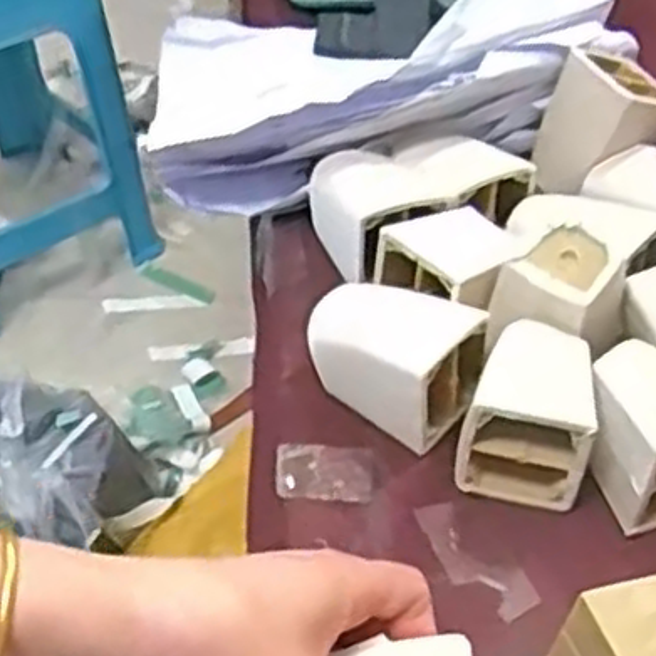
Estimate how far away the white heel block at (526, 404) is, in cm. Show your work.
Edges: (562, 331), (506, 501)
Physical span ≈ 8.7 cm
Apparent span = √((562 - 506)² + (501 - 331)²) = 179 px
Focal length ≈ 1070 px
Distance from the camera = focal length × physical span / apparent span = 1070 × 8.7 / 179 = 52.0 cm
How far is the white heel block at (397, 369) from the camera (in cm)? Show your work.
Edges: (307, 348), (484, 348)
Physical span ≈ 8.8 cm
Apparent span = 484 - 307 = 177 px
Distance from the camera = focal length × physical span / apparent span = 1070 × 8.8 / 177 = 53.2 cm
